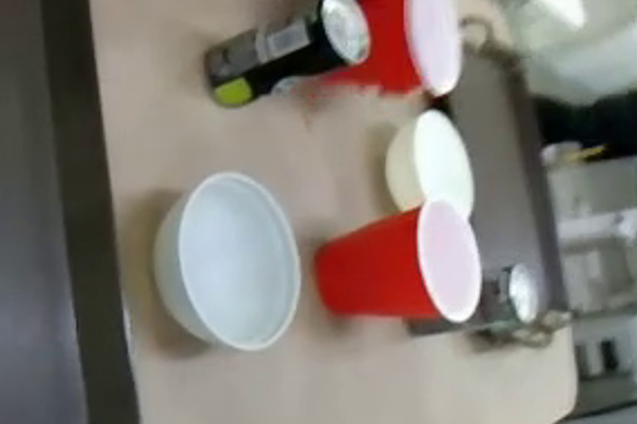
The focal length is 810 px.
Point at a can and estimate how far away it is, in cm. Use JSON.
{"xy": [324, 39], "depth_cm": 55.3}
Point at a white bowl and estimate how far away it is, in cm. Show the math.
Position in the image: (225, 252)
Edges: (227, 173), (227, 346)
Size in pixels = 346 - 173 = 173 px
Physical size ~ 12.3 cm
Distance = focal length * physical size / size in pixels = 810 * 12.3 / 173 = 57.6 cm
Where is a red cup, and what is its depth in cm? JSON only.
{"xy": [409, 263], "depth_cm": 60.8}
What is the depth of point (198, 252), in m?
0.558
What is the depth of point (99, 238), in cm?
48.0
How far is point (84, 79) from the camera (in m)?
0.483
